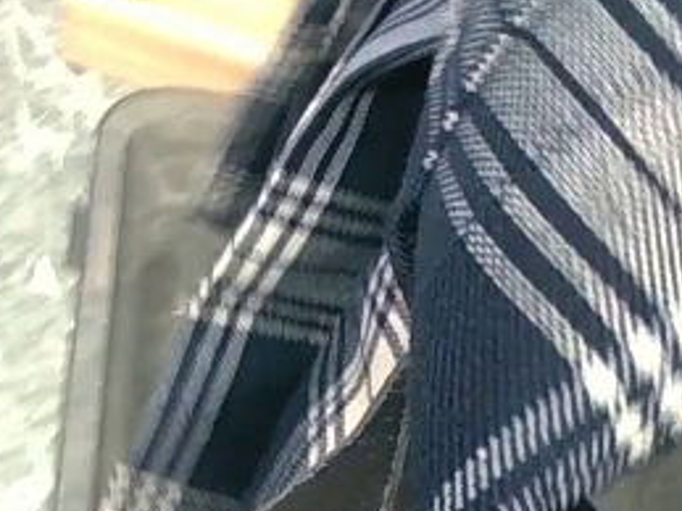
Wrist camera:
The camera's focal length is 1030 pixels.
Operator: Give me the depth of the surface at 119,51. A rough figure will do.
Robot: 63 centimetres
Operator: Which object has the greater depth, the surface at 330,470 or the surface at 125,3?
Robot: the surface at 125,3
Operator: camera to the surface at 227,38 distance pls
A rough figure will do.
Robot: 62 centimetres
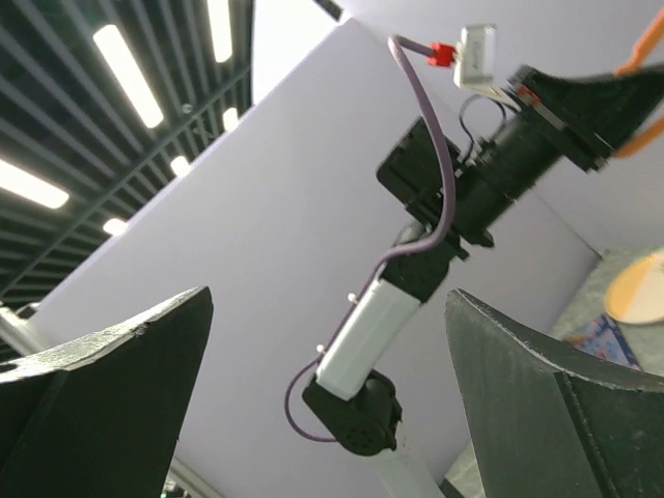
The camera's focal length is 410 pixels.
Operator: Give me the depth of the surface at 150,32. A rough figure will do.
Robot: 238 centimetres
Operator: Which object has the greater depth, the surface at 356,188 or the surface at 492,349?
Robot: the surface at 356,188
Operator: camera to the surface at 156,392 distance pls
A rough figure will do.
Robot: 11 centimetres
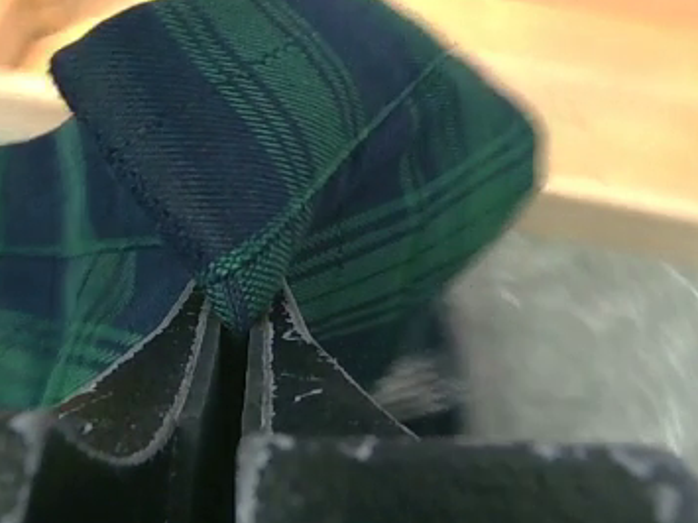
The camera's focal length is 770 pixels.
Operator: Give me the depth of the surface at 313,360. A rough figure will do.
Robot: 10 centimetres
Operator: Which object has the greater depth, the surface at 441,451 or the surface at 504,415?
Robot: the surface at 504,415
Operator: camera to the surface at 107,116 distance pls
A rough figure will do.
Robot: 12 centimetres
